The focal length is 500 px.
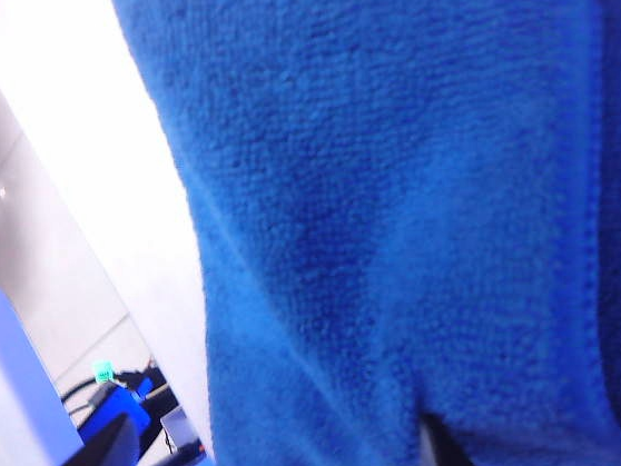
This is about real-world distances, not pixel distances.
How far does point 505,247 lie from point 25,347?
0.28 meters

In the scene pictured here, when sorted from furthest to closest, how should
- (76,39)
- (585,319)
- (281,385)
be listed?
(76,39) → (281,385) → (585,319)

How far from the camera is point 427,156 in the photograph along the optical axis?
11.7cm

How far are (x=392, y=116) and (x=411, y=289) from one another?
0.04 metres

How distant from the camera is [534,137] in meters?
0.11

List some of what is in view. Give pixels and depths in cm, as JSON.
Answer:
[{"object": "nubby blue cloth", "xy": [406, 234], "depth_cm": 11.9}]

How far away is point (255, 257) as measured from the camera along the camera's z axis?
125mm

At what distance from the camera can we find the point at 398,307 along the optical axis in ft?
0.38

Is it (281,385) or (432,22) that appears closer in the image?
(432,22)

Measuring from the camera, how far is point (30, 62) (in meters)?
0.21

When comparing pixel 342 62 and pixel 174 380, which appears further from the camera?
pixel 174 380

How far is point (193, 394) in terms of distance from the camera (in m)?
0.19

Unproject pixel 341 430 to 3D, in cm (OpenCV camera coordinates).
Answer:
(0.9, 5.5, 14.3)

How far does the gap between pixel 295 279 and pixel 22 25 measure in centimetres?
17.2

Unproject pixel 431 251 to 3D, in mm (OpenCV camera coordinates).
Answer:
(28, 4, 115)

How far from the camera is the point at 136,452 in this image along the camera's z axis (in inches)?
3.88

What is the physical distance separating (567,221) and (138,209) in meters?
0.15

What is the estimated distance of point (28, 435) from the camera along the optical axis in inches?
10.66
